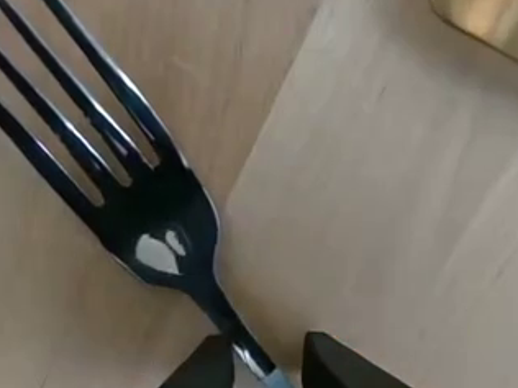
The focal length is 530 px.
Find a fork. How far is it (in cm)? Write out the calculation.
Position in the image: (151, 225)
Edge pixels: (101, 242), (190, 167)
Size in the image = sqrt((190 - 101)^2 + (242 - 167)^2) = 116 px
True size ≈ 1.9 cm
Distance = focal length * true size / size in the image = 530 * 1.9 / 116 = 8.7 cm
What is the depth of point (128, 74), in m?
0.08
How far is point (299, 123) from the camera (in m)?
0.09
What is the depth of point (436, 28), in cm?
8.4
